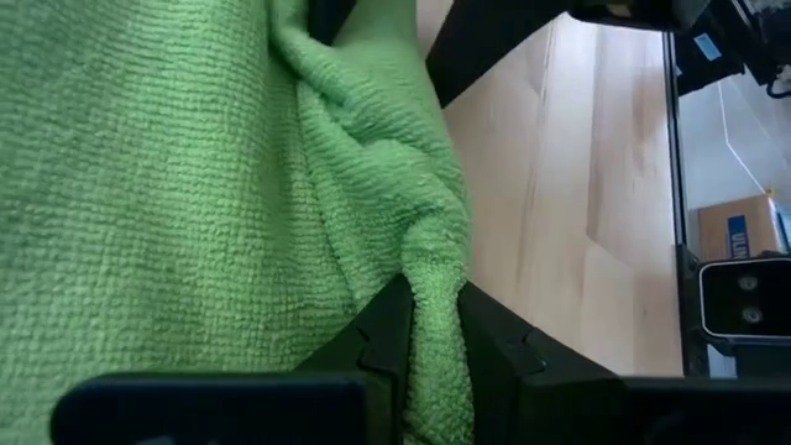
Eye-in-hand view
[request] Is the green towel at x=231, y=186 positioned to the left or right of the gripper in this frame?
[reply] Confirmed: left.
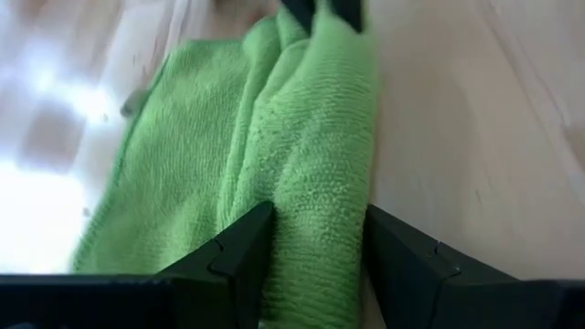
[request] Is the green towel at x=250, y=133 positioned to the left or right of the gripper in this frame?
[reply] Confirmed: left.
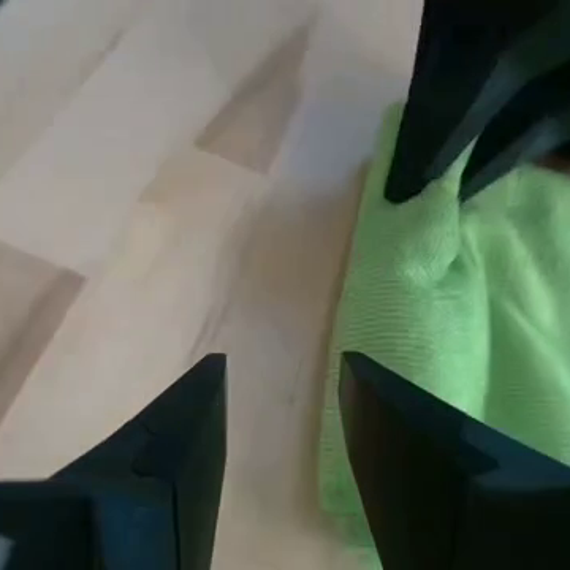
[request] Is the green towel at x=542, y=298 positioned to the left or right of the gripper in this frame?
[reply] Confirmed: right.
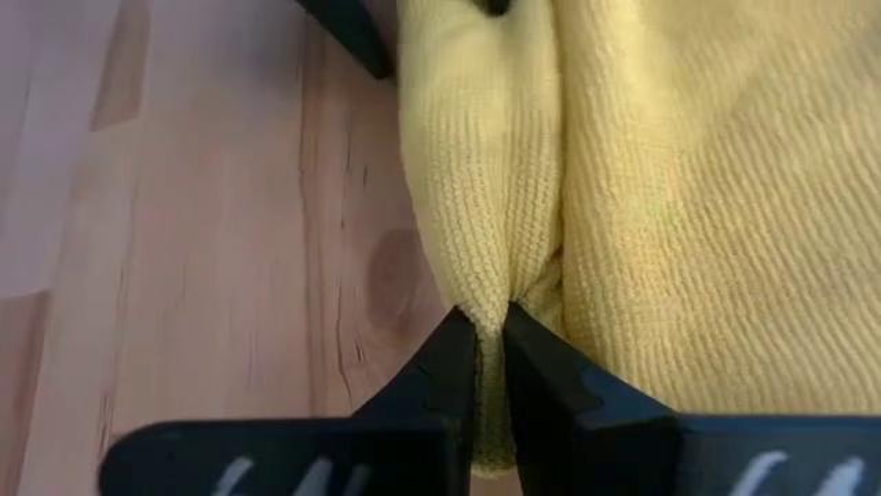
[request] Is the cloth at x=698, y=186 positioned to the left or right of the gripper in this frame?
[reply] Confirmed: right.
